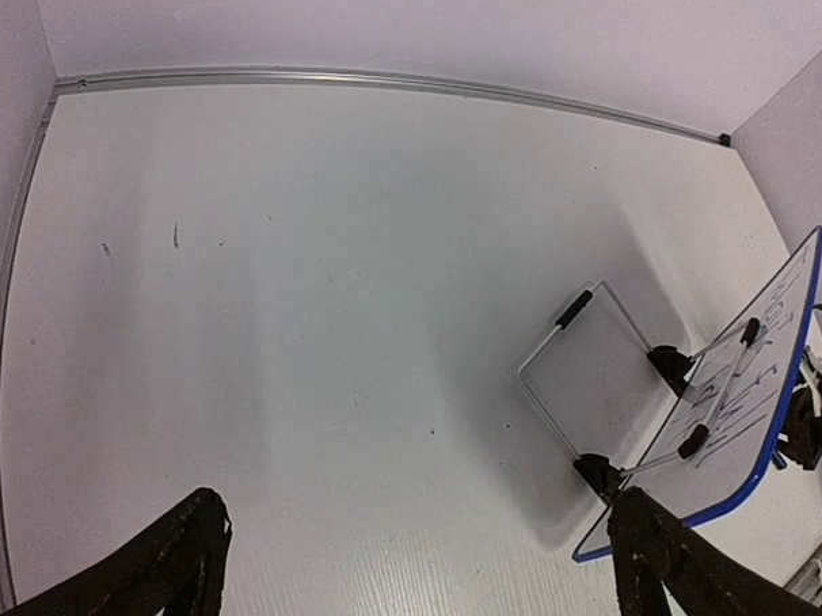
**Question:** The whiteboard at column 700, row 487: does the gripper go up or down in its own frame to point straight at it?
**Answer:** down

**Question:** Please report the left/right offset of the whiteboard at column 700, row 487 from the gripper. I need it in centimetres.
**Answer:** right by 14.8

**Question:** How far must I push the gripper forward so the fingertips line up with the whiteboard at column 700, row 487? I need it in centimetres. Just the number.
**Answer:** 7.1

